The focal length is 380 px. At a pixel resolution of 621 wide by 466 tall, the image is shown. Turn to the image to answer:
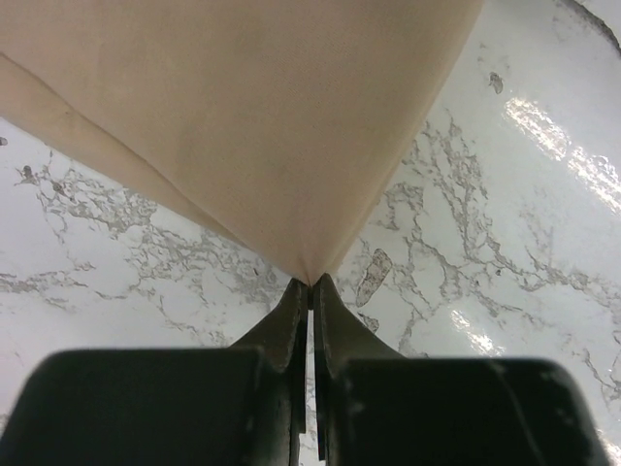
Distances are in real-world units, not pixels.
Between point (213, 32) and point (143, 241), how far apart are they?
0.317ft

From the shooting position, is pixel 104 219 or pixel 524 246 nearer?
pixel 524 246

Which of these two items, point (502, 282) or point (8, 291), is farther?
point (8, 291)

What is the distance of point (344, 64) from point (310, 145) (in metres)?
0.032

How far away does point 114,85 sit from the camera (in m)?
0.159

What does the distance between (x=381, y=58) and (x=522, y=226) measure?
81 mm

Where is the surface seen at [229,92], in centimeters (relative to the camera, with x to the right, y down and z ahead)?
(-3.4, -5.6, 15.1)

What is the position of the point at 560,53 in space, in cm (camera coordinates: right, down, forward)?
(8.2, -6.1, 12.7)

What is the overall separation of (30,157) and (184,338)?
0.114 meters

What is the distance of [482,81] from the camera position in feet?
0.438

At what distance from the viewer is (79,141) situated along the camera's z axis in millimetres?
169

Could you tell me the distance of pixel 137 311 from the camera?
0.617 feet

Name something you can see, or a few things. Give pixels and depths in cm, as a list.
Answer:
- tan t-shirt (243, 116): 15.3 cm

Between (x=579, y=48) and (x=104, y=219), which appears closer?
(x=579, y=48)

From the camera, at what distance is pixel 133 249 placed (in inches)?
7.09

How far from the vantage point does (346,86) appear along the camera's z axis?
0.142 meters

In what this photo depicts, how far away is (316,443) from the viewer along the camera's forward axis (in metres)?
0.067

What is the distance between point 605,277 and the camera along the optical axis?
0.140 meters
